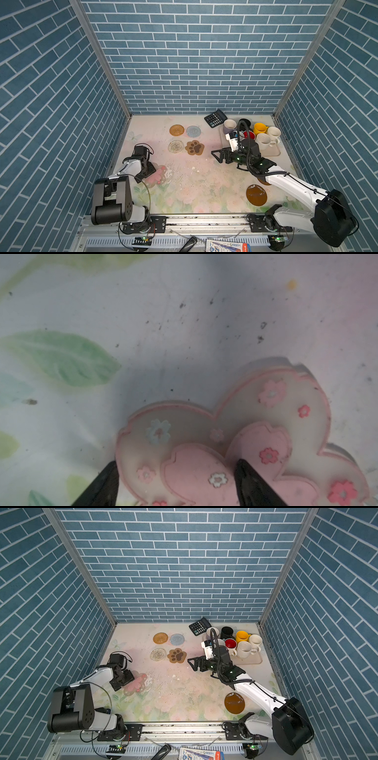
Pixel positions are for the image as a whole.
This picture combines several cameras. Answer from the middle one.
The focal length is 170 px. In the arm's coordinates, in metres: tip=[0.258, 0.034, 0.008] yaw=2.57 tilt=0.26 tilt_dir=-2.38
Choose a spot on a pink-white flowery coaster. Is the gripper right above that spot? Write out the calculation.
Pink-white flowery coaster: pixel (201, 468)
Spot straight below the gripper: (175, 465)
Offset right in the image ≈ 0.016 m
Offset up in the image ≈ -0.003 m
Image right, in the arm's axes = (cos(yaw), sin(yaw)) = (cos(2.57), sin(2.57)) = (-0.841, 0.541)
Image up, in the arm's axes = (-sin(yaw), cos(yaw)) = (-0.541, -0.841)
Move = offset right × image right + offset up × image up = 0.016 × (-0.841, 0.541) + (-0.003) × (-0.541, -0.841) = (-0.012, 0.011) m
Target = tip + move = (0.258, 0.034) + (-0.012, 0.011) = (0.246, 0.045) m
Length of the move = √((-0.012)² + 0.011²) = 0.016 m
Lined up (within 0.02 m)? 0.016 < 0.02, so yes
